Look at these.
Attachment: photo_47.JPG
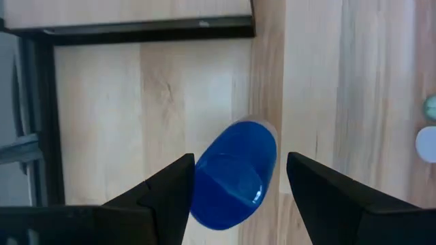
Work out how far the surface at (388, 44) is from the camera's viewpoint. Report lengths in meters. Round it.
0.17
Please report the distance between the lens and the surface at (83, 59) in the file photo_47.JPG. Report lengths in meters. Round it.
0.22
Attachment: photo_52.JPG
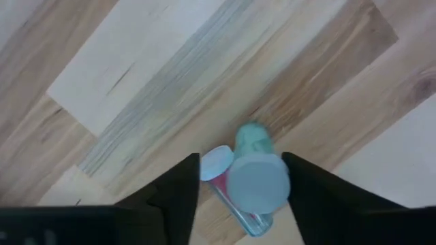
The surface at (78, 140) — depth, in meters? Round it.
0.16
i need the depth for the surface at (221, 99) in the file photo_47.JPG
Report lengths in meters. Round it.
0.20
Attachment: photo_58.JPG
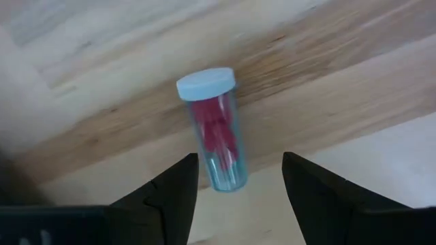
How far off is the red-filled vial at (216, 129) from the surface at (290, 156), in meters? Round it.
0.04
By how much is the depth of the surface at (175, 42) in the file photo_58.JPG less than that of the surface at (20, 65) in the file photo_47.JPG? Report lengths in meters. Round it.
0.10
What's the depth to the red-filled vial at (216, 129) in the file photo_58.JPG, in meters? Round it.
0.11
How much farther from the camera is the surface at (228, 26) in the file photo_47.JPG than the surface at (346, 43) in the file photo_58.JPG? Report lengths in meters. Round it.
0.06
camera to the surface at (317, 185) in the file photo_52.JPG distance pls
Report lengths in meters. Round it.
0.07
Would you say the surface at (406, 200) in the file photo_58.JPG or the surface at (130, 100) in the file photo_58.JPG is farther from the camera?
surface at (406, 200) in the file photo_58.JPG
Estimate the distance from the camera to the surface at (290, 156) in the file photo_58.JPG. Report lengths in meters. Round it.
0.10
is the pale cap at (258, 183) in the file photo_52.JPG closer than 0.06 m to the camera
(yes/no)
No.
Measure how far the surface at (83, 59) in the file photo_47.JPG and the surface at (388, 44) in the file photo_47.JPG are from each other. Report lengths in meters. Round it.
0.27
